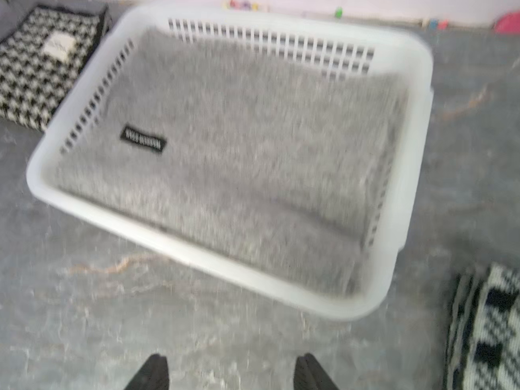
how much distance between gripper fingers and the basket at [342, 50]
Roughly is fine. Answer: 30 cm
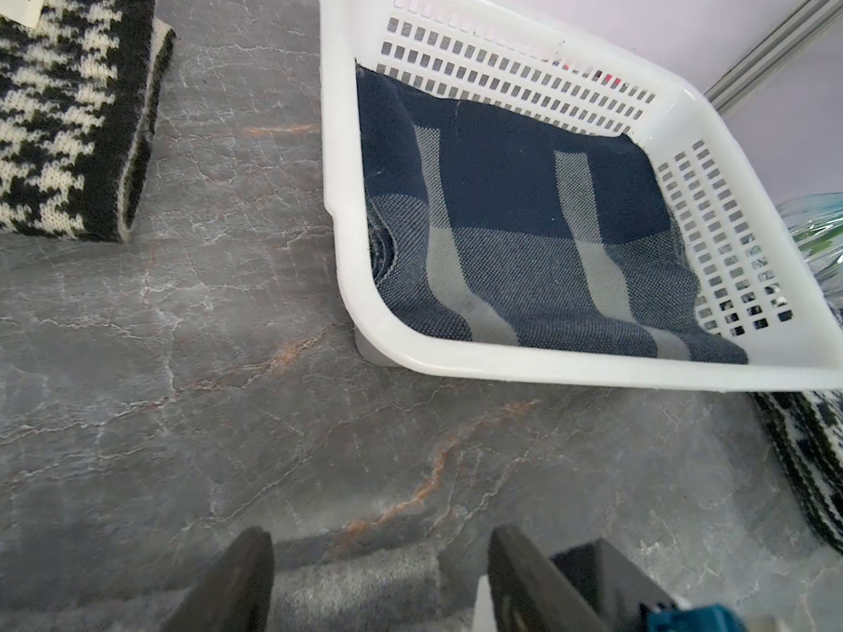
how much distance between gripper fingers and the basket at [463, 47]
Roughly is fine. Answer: 32 cm
